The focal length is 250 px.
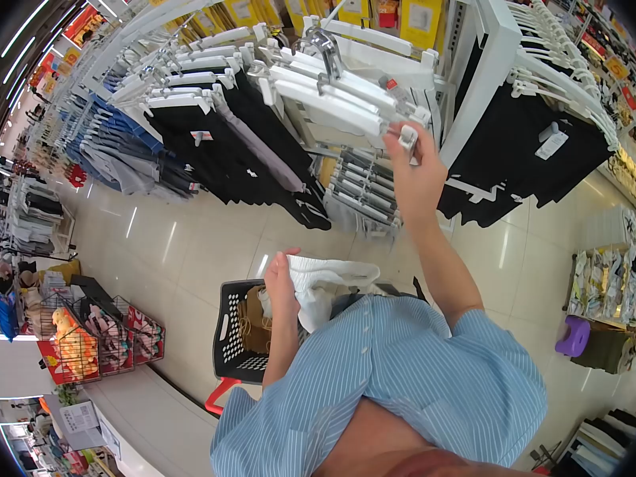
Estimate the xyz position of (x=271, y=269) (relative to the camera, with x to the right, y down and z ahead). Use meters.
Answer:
(-0.085, 0.057, 0.437)

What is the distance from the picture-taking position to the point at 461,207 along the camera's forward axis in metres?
0.811

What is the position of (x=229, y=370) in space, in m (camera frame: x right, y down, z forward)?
(-0.403, 0.606, 0.949)

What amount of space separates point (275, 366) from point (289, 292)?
15.8cm

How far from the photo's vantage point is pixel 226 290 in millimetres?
1123

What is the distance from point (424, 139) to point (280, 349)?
0.425m

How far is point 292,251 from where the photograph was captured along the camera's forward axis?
455 mm

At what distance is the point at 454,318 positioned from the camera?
0.372m

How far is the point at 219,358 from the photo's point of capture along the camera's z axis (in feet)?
3.191

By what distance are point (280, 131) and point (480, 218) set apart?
2.676 feet

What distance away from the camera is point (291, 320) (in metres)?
0.435

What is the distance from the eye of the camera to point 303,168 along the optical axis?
2.659 ft

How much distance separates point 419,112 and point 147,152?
1.217 meters

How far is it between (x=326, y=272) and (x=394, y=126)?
31.3cm

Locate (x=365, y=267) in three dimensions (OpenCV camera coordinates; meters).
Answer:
(0.115, 0.072, 0.587)

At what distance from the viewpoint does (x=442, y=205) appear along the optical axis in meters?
0.904

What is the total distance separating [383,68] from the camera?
396 mm
